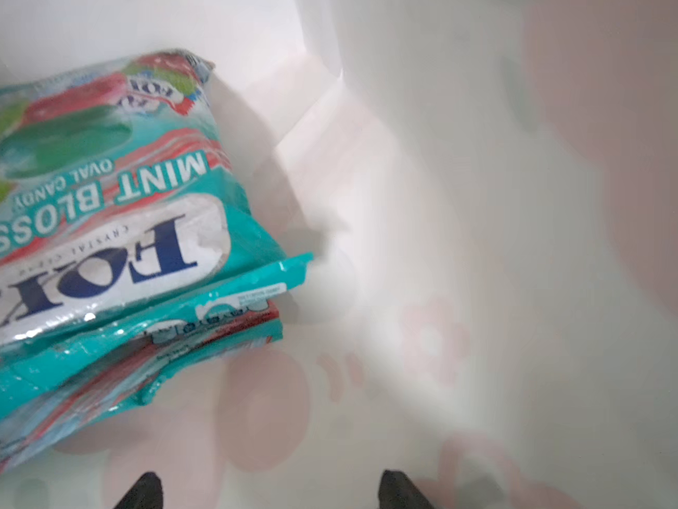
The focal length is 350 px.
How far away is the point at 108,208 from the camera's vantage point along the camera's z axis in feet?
0.40

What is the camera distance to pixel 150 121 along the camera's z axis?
0.14 metres

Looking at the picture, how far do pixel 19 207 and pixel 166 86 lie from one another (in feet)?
0.25

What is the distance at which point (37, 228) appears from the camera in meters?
0.12

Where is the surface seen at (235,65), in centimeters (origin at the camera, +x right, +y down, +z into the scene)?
(-5.4, -8.8, 17.9)

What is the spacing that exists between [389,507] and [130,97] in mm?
165

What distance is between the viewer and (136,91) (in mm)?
141

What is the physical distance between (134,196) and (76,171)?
0.03 meters

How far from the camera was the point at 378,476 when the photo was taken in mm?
154

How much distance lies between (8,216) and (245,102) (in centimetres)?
11.6

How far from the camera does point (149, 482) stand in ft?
0.25

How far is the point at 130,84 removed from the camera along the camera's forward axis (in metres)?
0.14

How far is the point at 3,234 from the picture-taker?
0.378ft

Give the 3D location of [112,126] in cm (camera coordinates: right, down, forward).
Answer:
(-9.3, -4.9, 13.3)

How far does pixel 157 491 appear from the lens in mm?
78

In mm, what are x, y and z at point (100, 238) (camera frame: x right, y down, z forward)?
(-90, -6, 118)
